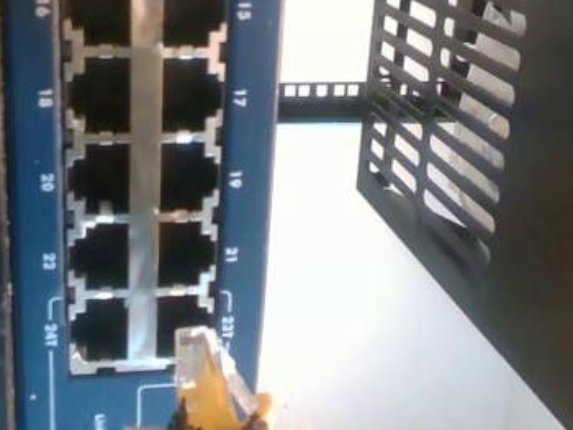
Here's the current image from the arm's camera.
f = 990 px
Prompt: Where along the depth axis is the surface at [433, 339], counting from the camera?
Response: 315.0 centimetres

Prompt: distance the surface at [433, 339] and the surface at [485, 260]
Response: 273.8 centimetres

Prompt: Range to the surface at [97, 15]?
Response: 15.5 centimetres

